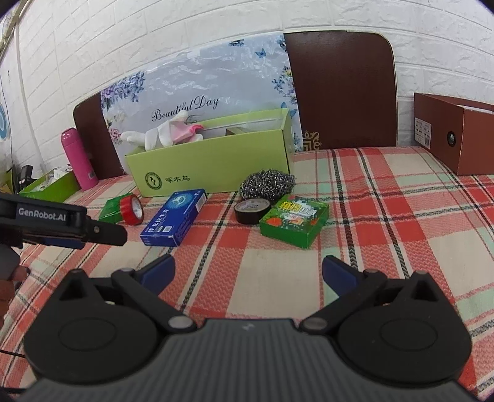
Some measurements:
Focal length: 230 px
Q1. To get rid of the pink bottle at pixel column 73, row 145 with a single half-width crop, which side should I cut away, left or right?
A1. left

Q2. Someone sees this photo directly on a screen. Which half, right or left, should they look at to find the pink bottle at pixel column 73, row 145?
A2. left

